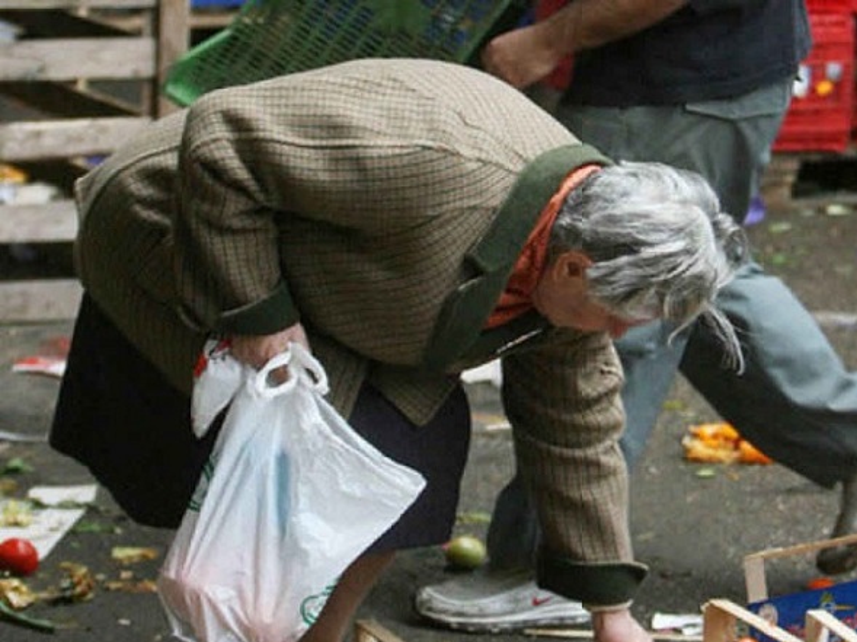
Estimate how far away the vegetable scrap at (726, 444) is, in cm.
1173.4
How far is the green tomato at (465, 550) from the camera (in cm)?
989.8
